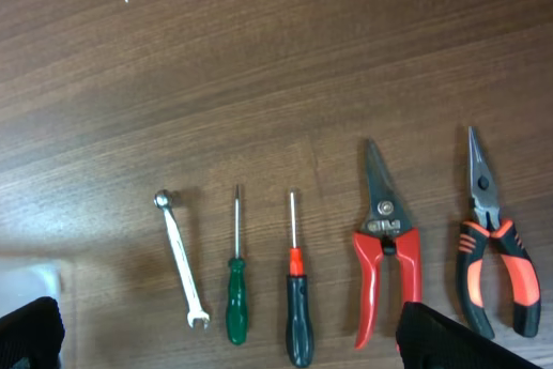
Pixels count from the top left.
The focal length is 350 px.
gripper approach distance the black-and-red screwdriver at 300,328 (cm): 14
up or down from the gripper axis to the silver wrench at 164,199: down
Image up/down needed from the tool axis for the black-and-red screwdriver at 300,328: down
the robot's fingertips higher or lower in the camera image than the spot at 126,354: higher
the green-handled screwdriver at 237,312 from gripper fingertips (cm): 21
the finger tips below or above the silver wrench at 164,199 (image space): below
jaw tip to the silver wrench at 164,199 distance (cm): 21
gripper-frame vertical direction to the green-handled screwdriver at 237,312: down
